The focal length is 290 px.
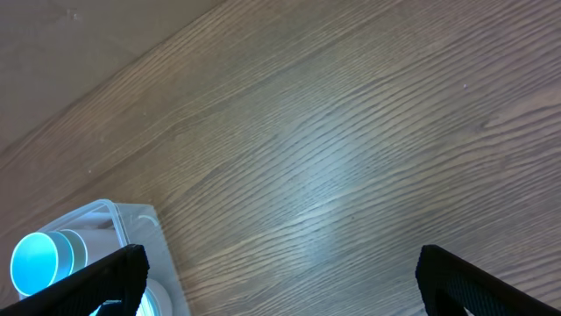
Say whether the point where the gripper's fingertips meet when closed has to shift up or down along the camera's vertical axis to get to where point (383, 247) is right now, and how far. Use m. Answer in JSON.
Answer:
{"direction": "down", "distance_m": 0.084}

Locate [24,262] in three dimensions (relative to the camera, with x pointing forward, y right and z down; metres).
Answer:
(0.366, -0.330, 0.137)

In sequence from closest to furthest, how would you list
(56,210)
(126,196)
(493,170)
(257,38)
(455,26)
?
(493,170)
(455,26)
(257,38)
(126,196)
(56,210)

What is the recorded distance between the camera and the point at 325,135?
0.41 meters

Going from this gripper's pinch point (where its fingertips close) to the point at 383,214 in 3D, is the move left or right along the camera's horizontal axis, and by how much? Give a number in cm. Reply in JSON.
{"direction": "right", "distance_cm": 14.1}

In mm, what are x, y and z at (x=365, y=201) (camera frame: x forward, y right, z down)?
(385, 119, 60)

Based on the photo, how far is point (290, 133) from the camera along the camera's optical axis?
42.4 centimetres

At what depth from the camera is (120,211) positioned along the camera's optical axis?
0.39 m

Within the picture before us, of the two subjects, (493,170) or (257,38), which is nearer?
(493,170)

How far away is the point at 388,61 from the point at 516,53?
153 millimetres

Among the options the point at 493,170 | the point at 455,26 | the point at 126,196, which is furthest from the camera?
the point at 126,196

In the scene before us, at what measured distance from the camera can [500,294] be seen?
0.06m

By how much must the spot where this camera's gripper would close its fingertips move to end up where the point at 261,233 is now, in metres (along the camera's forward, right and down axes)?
(0.323, -0.024, 0.078)

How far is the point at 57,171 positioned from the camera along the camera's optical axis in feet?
1.76

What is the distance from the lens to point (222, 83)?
18.26 inches

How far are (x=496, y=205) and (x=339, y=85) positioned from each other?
0.25 meters

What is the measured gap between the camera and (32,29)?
1.273ft

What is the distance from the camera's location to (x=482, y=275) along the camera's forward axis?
0.07 metres

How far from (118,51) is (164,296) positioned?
0.40 meters

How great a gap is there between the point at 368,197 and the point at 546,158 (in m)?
0.21

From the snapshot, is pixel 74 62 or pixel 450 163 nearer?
pixel 450 163

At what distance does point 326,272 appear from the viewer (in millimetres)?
388

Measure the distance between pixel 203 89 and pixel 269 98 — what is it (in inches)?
4.61

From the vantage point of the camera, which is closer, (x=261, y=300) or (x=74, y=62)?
(x=261, y=300)

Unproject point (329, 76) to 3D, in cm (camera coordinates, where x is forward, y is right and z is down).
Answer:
(41.9, 7.5, -11.8)

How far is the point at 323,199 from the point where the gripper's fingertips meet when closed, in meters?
0.31

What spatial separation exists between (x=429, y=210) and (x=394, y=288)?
0.11 m
